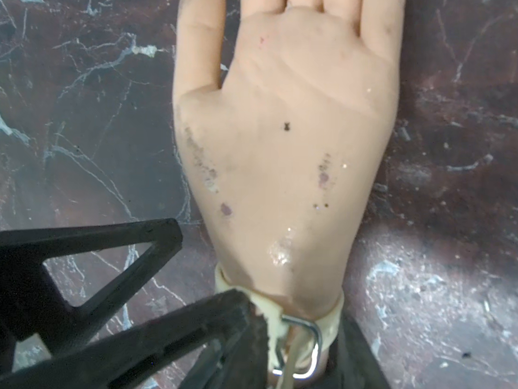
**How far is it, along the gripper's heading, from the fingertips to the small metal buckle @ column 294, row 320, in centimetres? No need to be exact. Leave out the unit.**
1

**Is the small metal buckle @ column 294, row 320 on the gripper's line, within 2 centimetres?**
yep

